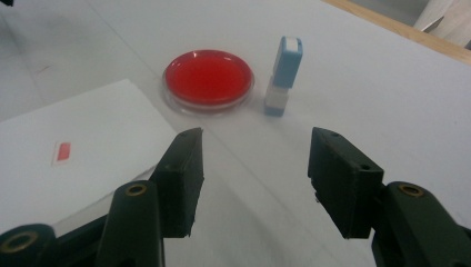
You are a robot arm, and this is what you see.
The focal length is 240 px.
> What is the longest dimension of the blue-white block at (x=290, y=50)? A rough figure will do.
4 cm
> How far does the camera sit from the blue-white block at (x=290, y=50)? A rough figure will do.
16 cm
